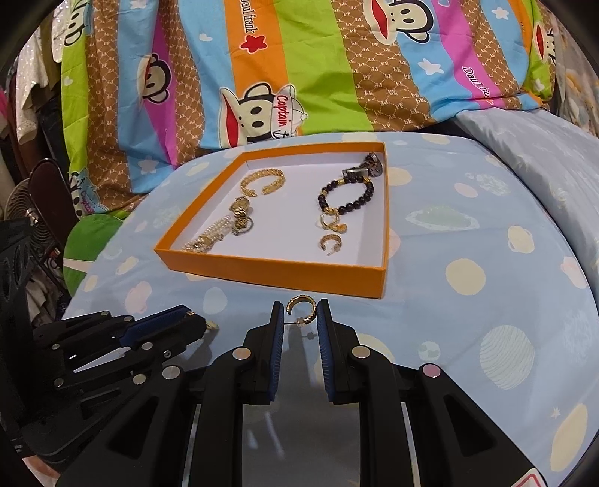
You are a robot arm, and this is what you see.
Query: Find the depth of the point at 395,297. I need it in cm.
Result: Around 14.7 cm
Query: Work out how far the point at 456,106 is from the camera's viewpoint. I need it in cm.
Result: Around 32.8 cm
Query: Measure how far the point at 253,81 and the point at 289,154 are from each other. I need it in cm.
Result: Around 31.3 cm
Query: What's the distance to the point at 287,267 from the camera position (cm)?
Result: Around 14.9 cm
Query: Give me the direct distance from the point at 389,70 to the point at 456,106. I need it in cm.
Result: Around 16.9 cm
